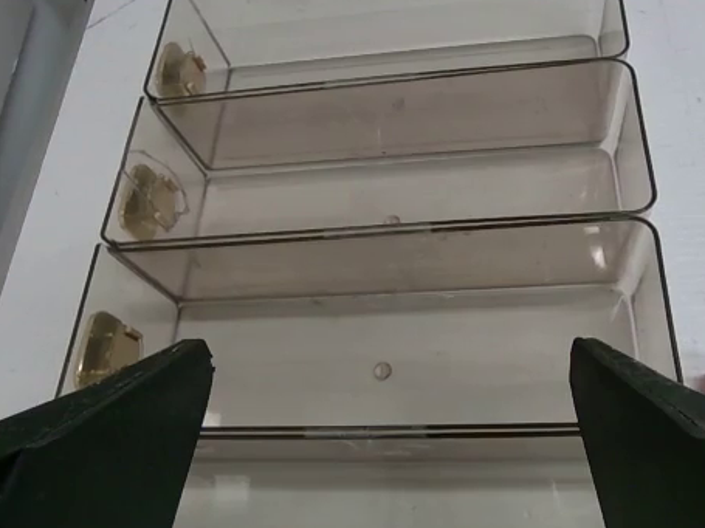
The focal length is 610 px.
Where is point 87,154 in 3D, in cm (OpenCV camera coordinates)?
(-16.0, -6.7, 38.6)

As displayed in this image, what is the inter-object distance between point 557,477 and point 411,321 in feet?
0.308

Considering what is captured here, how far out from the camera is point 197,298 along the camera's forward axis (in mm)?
317

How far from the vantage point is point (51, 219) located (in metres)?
0.370

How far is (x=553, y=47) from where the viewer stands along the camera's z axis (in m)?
0.336

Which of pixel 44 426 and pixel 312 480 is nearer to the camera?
pixel 44 426

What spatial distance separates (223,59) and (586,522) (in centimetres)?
32.3

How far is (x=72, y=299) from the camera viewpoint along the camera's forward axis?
1.116 feet

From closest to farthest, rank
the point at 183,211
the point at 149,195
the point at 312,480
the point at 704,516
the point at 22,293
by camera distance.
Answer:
the point at 704,516
the point at 312,480
the point at 149,195
the point at 183,211
the point at 22,293

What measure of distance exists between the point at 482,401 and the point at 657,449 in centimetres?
16.8

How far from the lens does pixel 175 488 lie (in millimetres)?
133

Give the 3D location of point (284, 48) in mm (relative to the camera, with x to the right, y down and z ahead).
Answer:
(-41, -131, 377)

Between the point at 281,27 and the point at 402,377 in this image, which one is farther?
the point at 281,27

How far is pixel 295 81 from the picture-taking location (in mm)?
373

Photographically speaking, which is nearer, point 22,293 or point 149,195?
point 149,195

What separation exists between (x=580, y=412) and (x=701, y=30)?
279 mm

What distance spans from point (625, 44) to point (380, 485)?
0.744 ft

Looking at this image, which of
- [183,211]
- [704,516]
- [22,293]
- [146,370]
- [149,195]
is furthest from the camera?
[22,293]

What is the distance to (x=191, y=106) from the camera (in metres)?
0.323

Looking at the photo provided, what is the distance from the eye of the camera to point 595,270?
26.1cm

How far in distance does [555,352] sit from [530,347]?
0.011 meters

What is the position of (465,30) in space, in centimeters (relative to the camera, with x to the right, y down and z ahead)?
(6.6, -13.6, 35.3)

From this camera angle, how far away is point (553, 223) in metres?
0.223
